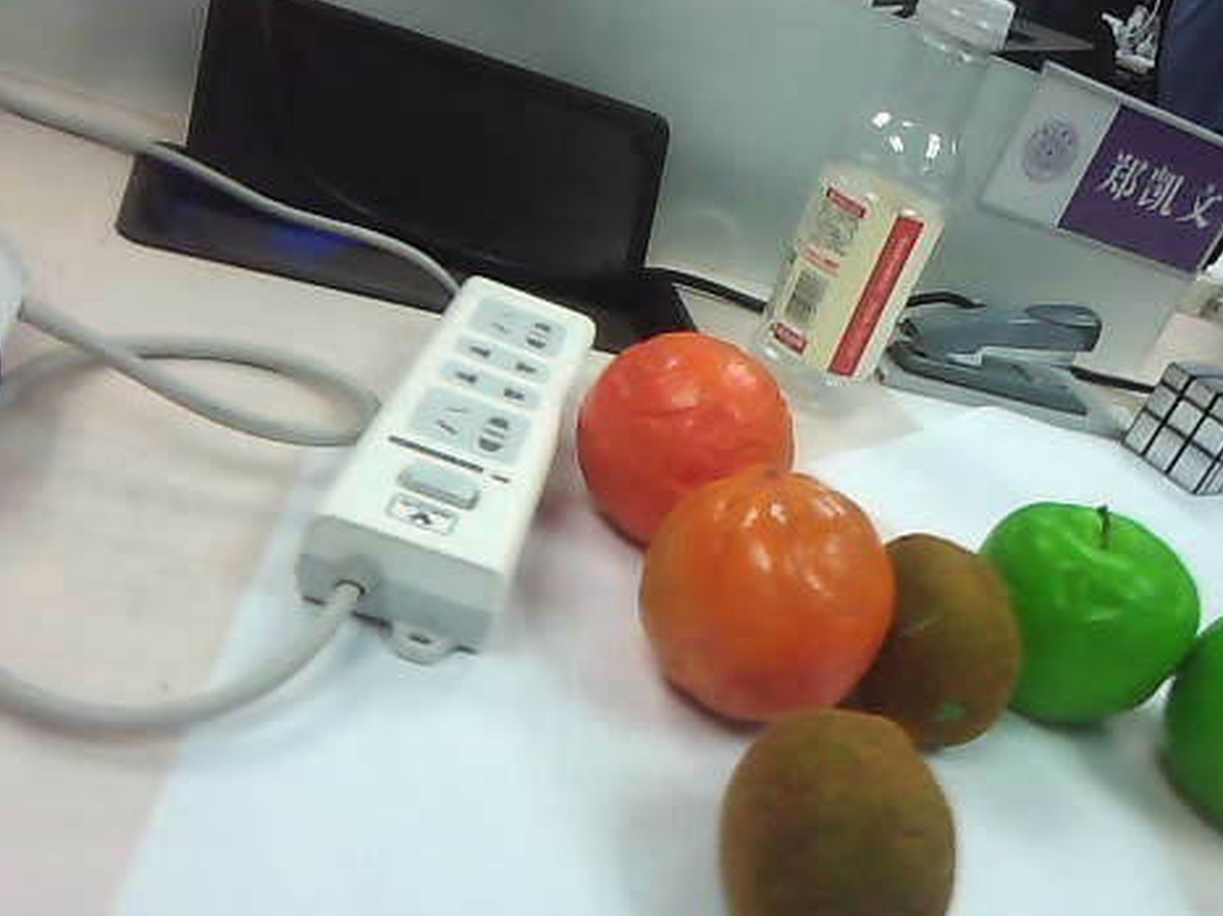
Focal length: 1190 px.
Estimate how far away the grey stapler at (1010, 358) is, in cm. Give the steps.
True span: about 5.6 cm
Edges: (1000, 406), (1021, 311)
Apparent span = sqrt((1021 - 1000)^2 + (406 - 311)^2) = 97 px
Depth = focal length * true span / apparent span = 1190 * 5.6 / 97 = 68.7 cm
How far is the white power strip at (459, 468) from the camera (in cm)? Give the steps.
True span: about 5.5 cm
Edges: (372, 425), (534, 506)
Apparent span = sqrt((534 - 372)^2 + (506 - 425)^2) = 181 px
Depth = focal length * true span / apparent span = 1190 * 5.5 / 181 = 36.2 cm
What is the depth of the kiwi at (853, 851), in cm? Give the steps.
True span: about 5.6 cm
Edges: (720, 851), (953, 851)
Apparent span = 953 - 720 = 233 px
Depth = focal length * true span / apparent span = 1190 * 5.6 / 233 = 28.6 cm
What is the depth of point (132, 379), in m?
0.40
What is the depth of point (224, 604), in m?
0.33
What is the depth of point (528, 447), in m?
0.39
